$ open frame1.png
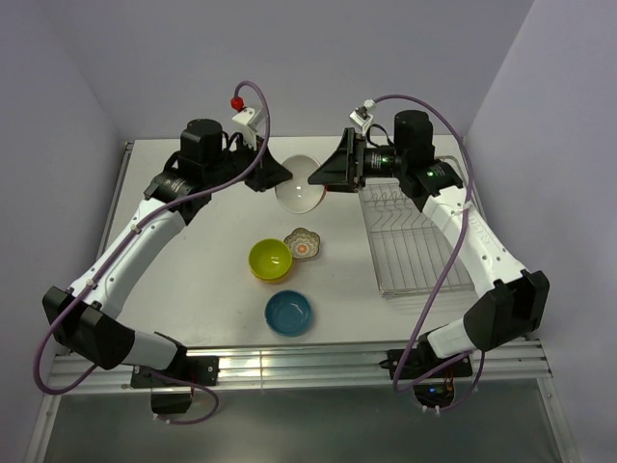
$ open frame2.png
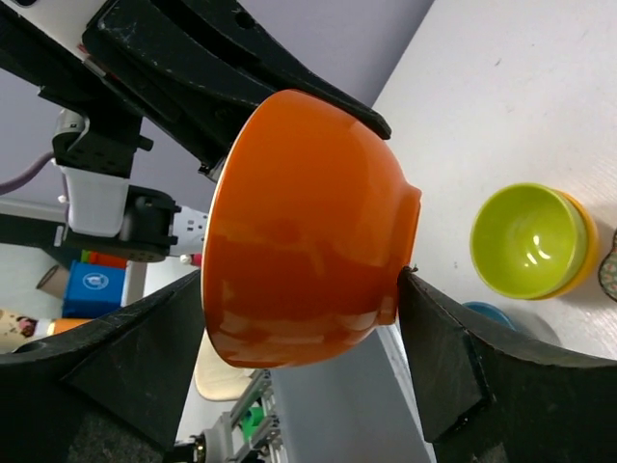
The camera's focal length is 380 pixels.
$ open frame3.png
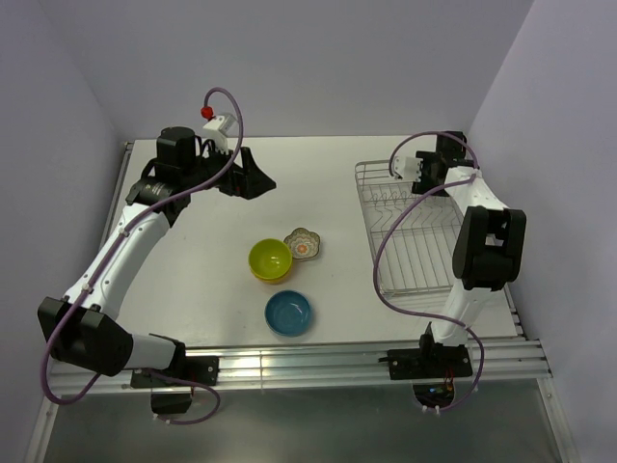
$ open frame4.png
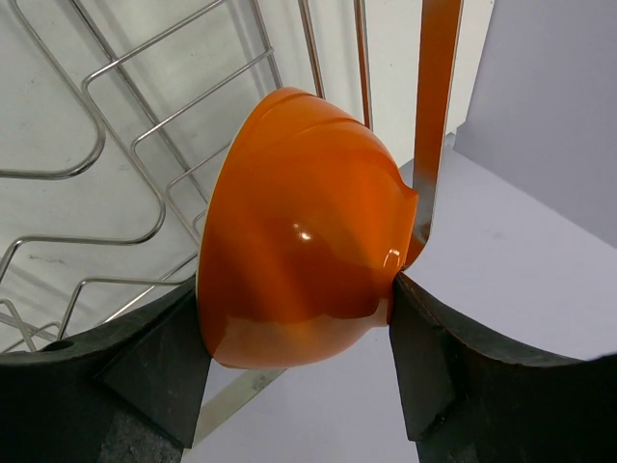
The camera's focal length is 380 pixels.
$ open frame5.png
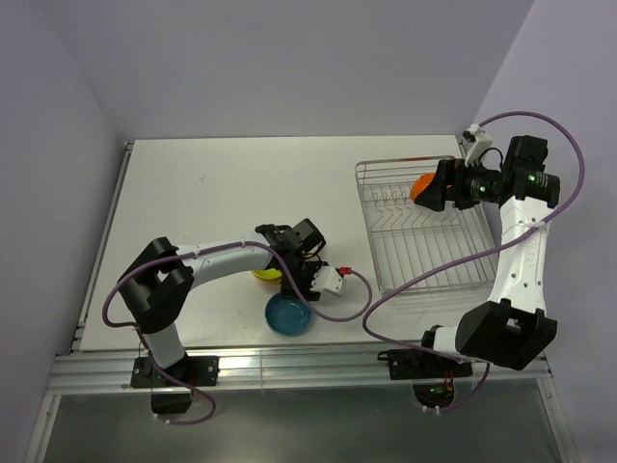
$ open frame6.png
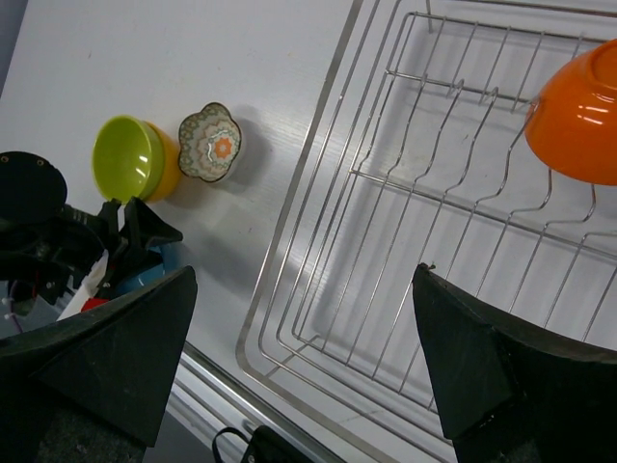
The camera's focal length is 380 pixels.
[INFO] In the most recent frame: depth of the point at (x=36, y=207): 28.7 cm
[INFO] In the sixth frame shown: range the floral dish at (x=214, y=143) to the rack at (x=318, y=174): 15.6 cm
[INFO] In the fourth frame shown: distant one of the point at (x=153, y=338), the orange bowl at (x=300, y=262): the orange bowl at (x=300, y=262)
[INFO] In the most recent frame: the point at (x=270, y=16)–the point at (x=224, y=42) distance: 7.3 cm
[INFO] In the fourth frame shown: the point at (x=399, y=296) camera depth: 12.0 cm
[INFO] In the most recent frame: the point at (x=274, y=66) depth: 47.4 cm
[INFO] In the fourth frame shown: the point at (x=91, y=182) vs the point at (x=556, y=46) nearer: the point at (x=91, y=182)
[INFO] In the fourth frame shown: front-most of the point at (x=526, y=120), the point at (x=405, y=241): the point at (x=405, y=241)
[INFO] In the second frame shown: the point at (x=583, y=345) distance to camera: 36.5 cm
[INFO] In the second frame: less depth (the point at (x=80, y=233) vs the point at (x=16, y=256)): the point at (x=80, y=233)
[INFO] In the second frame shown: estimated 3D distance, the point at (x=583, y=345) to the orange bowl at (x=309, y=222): 38.2 cm
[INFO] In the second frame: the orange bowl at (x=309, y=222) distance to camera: 11.3 cm
